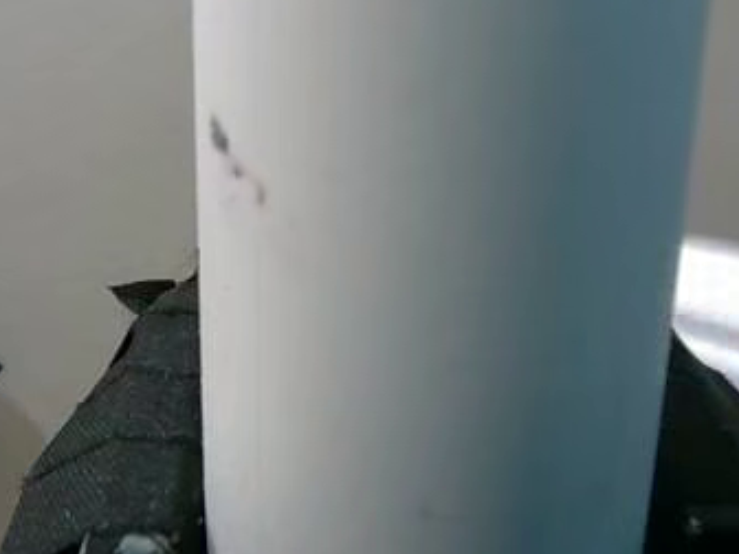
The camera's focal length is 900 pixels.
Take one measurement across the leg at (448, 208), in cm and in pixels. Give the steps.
Actual size: about 3.3 cm
Edge pixels: (199, 208), (682, 208)
Size in the image = 682 - 199 = 483 px
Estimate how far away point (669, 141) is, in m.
0.06
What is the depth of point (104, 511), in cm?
6.3
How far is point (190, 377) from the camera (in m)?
0.07
